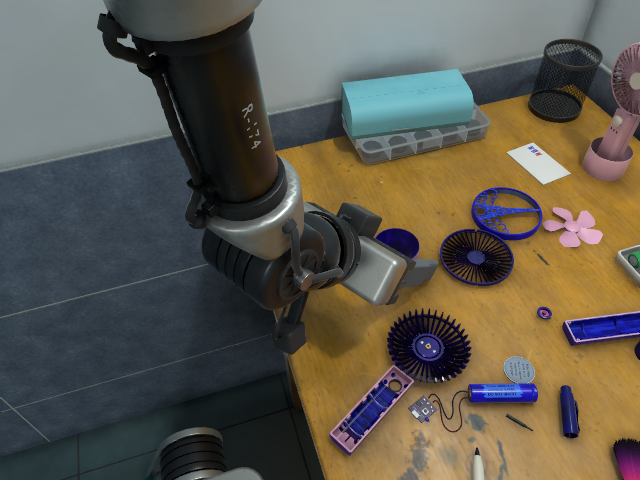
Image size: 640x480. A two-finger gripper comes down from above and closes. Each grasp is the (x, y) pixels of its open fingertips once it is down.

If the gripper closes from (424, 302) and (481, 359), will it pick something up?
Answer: No

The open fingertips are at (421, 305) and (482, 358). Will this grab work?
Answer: No

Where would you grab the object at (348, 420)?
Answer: [[374, 339], [433, 399]]

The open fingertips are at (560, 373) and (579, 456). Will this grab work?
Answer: Yes

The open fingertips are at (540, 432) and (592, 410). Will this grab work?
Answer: Yes

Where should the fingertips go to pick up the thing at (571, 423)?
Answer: [[547, 409], [589, 416]]

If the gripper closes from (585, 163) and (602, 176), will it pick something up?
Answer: No

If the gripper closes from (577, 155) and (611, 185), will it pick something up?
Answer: Yes

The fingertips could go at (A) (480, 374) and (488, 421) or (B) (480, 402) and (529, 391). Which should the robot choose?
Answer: A

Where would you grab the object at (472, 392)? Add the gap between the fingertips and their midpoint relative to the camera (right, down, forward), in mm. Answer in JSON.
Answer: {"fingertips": [[489, 379], [497, 414]], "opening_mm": 38, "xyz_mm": [175, 158, 532]}

